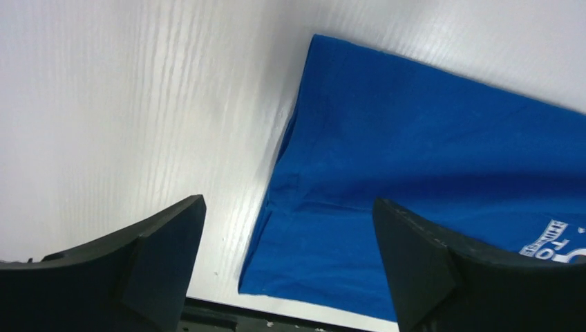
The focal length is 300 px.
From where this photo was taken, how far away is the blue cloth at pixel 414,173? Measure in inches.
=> ~8.2 inches
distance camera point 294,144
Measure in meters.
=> ~0.195 meters
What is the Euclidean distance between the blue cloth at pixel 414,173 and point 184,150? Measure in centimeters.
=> ~15.9 centimeters
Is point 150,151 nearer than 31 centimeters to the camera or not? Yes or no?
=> Yes
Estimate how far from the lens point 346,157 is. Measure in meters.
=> ~0.201 meters
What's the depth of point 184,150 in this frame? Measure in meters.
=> ~0.200 meters
